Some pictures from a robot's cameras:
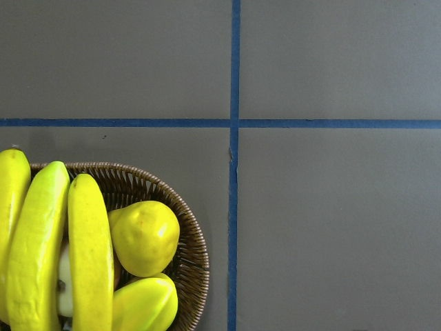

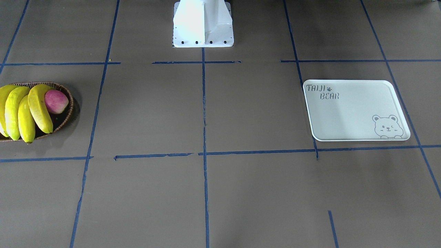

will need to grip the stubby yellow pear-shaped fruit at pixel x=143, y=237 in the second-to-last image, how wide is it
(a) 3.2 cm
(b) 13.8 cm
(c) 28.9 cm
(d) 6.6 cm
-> d
